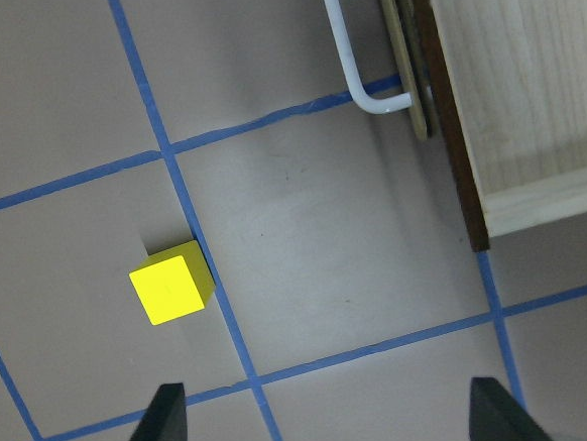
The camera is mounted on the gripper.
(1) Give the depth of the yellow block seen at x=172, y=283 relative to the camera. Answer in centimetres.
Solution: ~38.8 centimetres.
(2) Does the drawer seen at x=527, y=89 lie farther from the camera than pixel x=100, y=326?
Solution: No.
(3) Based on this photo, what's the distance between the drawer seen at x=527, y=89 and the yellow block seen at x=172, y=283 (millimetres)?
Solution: ~334 millimetres.
